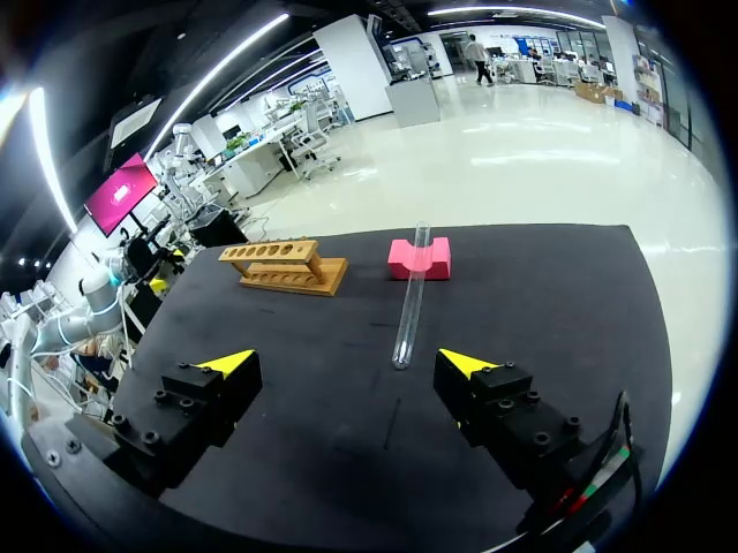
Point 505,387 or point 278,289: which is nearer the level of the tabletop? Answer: It's point 278,289.
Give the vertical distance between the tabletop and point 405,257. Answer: It's 33 mm up.
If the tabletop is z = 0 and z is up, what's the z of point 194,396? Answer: It's 212 mm up.
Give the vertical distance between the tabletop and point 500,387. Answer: It's 177 mm up.
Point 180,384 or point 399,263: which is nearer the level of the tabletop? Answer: Point 399,263 is lower.
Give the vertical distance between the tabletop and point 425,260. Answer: Its height is 23 mm.
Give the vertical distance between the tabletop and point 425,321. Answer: Its height is 0 mm.
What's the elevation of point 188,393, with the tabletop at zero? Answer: Its height is 213 mm.
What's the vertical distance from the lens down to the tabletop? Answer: It's 259 mm up.
